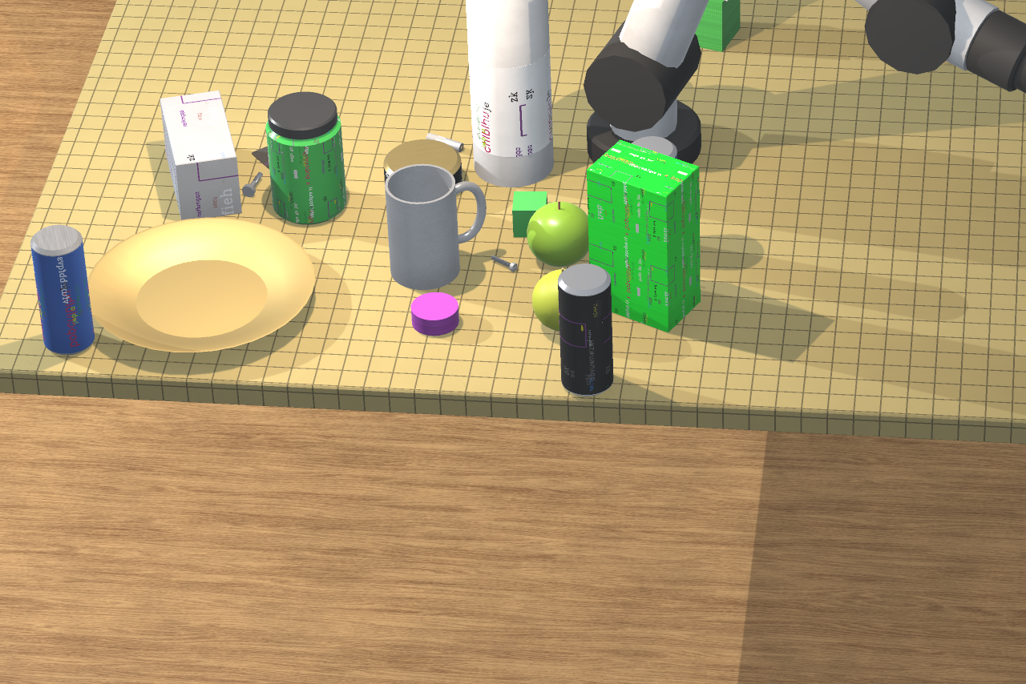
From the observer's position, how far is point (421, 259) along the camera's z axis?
4050mm

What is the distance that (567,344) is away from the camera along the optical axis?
3883 mm

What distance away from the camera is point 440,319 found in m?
3.997

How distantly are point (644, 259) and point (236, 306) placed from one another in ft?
1.437

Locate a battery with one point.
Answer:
[447, 141]

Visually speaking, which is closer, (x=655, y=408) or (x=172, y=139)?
(x=655, y=408)

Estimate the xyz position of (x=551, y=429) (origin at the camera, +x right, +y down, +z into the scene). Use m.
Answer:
(0.048, 0.110, 4.850)

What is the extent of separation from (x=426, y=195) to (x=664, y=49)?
0.999ft

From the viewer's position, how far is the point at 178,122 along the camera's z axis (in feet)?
13.812

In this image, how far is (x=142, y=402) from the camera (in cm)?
492.5

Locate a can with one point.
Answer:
[585, 329]

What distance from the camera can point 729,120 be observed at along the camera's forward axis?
431.0cm

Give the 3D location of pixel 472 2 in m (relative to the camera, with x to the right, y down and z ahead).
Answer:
(-0.043, -0.361, 4.100)

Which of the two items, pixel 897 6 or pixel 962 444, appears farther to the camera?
pixel 962 444

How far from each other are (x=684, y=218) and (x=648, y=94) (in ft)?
0.834

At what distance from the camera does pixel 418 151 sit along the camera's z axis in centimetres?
422.0

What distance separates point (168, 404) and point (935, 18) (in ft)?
4.398

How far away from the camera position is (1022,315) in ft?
13.123

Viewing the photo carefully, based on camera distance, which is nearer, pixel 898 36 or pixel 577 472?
pixel 898 36
